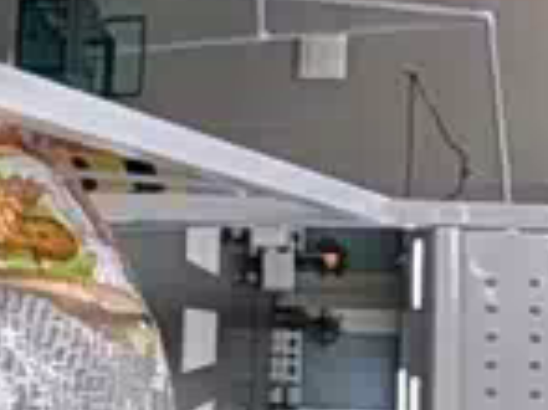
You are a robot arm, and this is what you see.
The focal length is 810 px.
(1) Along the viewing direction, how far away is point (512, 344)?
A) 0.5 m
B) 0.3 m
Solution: A
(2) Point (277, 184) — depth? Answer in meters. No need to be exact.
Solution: 0.4 m.
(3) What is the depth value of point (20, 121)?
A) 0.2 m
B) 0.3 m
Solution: B
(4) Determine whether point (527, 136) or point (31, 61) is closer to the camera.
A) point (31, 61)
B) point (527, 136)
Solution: A
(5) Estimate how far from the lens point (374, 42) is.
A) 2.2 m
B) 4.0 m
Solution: A
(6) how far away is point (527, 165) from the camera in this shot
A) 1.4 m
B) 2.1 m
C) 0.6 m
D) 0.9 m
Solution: B
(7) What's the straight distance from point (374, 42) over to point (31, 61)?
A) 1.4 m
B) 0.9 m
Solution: B
